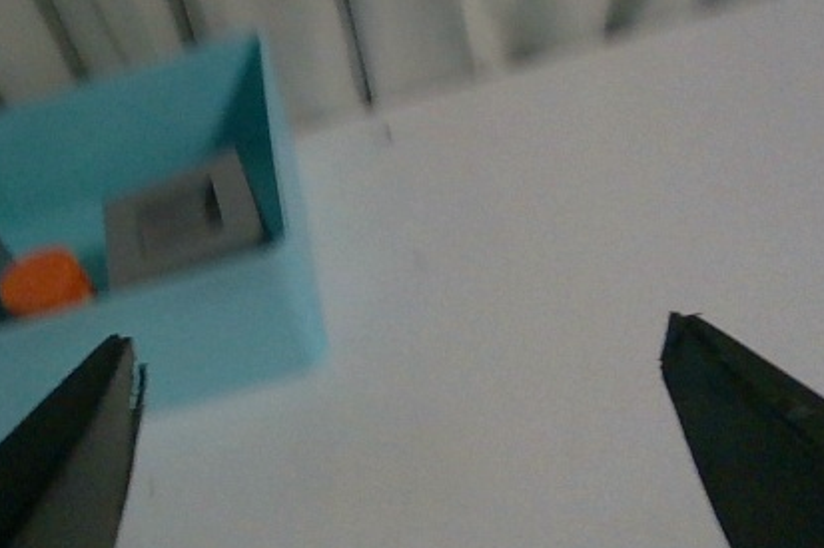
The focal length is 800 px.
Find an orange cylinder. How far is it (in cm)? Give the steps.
Pixel: (40, 279)
Edge pixels: (0, 293), (85, 270)
Apparent size = sqrt((85 - 0)^2 + (293 - 270)^2) = 88 px
Physical size ≈ 4.8 cm
Distance from the camera = focal length * physical size / apparent size = 800 * 4.8 / 88 = 43.6 cm
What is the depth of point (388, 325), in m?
0.465
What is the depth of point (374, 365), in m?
0.445
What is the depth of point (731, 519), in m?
0.087
